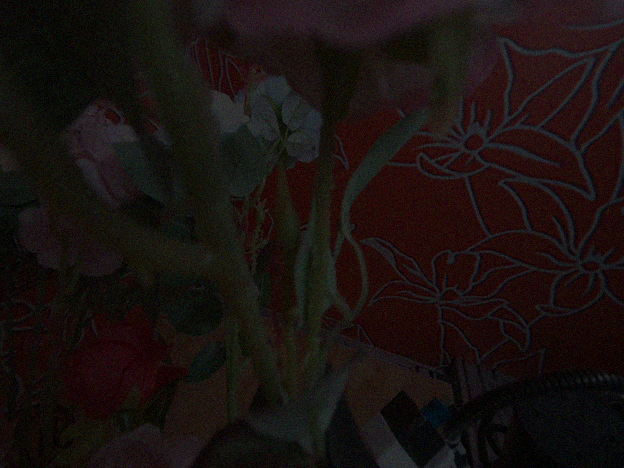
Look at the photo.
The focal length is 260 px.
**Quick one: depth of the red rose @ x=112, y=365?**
0.168 m

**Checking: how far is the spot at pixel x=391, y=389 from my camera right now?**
0.552 m

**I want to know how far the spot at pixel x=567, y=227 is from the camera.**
0.482 m

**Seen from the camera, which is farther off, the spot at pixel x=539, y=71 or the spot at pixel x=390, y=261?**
the spot at pixel x=390, y=261

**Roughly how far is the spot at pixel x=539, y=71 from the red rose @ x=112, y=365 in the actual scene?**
0.629 m

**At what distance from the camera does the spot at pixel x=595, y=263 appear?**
0.489 m

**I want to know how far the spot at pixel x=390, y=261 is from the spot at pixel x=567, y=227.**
0.304 m

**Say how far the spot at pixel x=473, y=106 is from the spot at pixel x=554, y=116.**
0.116 m

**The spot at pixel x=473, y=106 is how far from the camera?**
0.461 m

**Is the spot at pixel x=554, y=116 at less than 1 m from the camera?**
yes

